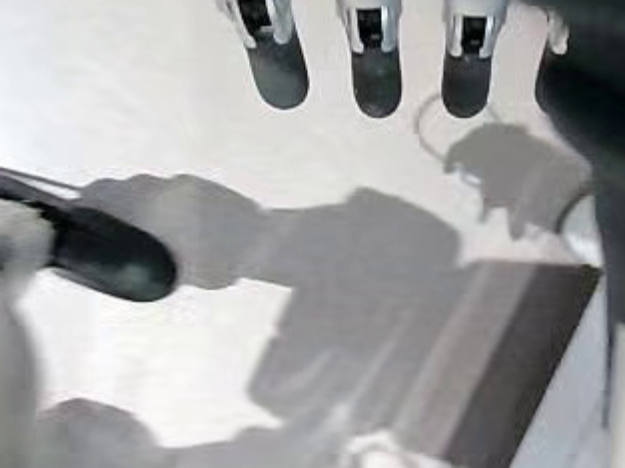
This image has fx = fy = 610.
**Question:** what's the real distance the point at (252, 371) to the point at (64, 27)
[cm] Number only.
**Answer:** 39.0

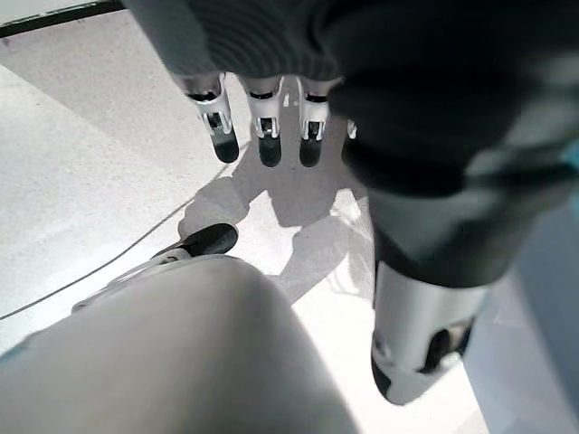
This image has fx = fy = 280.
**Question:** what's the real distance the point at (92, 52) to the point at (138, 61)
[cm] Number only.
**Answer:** 8.7

